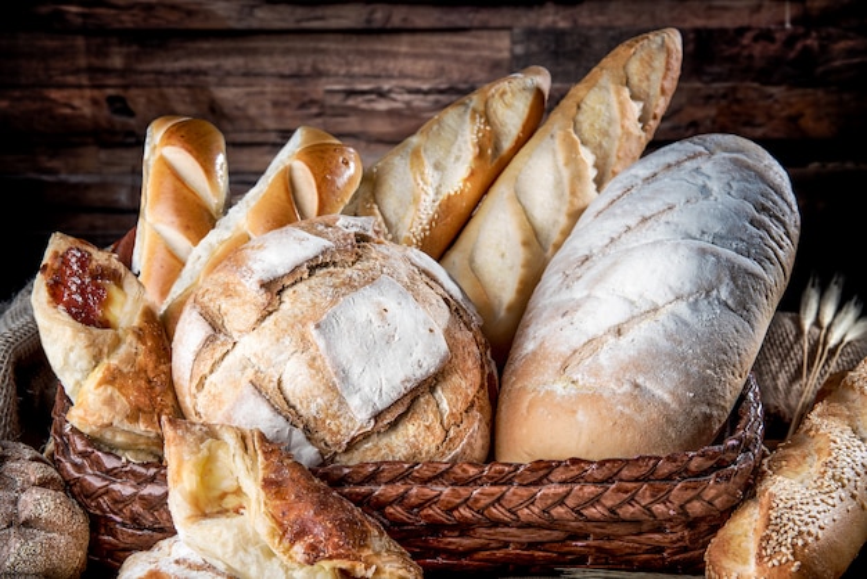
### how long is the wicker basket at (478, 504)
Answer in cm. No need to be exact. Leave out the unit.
42

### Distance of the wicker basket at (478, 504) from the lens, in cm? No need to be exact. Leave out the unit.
95

